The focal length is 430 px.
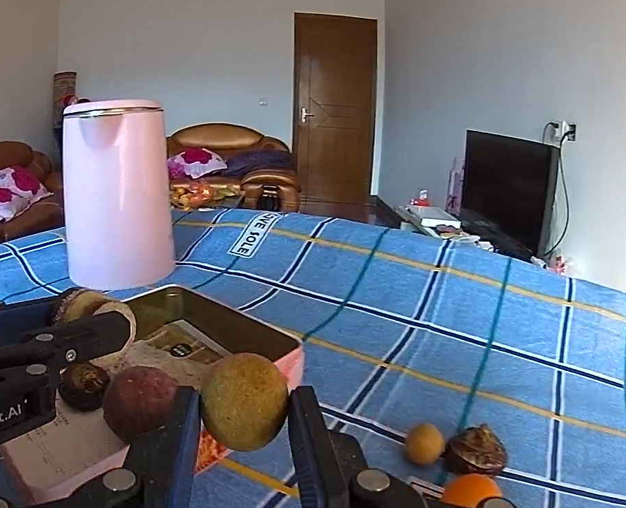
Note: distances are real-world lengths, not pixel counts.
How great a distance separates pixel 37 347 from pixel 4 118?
13.325ft

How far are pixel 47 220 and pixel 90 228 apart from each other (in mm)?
2261

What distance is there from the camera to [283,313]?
0.419 metres

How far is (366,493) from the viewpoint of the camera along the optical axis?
0.223 feet

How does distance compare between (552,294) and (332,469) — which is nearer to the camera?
(332,469)

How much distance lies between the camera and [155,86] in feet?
12.923

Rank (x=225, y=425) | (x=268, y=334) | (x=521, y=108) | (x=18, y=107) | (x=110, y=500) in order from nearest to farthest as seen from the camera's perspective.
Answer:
(x=110, y=500) → (x=225, y=425) → (x=268, y=334) → (x=521, y=108) → (x=18, y=107)

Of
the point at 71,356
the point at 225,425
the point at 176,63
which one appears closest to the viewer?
the point at 225,425

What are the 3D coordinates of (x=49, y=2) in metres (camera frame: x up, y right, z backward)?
(2.814, -2.631, -3.295)

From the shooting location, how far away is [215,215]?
593mm

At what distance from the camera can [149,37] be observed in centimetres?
376.9

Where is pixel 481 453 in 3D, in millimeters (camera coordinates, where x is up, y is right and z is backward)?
(-117, 107, -223)

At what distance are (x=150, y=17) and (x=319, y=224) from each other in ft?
14.220

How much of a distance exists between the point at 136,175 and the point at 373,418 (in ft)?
1.133

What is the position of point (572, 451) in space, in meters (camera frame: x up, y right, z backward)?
(-0.135, 0.199, -0.244)

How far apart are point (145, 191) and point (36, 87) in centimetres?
419.6

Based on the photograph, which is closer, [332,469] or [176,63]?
[332,469]

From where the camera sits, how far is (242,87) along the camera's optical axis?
4078mm

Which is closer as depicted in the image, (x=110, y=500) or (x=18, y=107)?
(x=110, y=500)

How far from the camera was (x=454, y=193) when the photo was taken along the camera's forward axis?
241.7 cm

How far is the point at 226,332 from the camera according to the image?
1.099 ft

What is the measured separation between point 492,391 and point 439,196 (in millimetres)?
2769

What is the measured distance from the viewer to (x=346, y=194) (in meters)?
4.652
